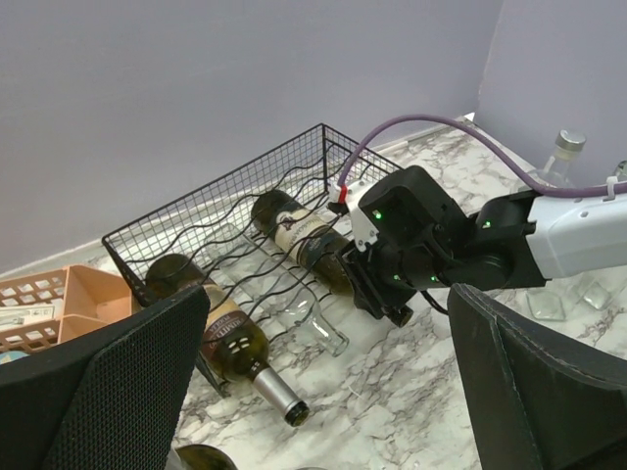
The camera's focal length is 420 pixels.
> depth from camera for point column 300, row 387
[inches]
About 21.3 in.
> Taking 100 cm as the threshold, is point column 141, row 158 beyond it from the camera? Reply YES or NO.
NO.
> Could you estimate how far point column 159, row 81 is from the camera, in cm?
About 61.2 cm.
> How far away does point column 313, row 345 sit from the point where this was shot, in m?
About 0.581 m.
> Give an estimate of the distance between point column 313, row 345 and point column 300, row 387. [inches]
About 2.4 in.
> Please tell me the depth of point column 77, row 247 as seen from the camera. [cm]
About 72.0 cm.
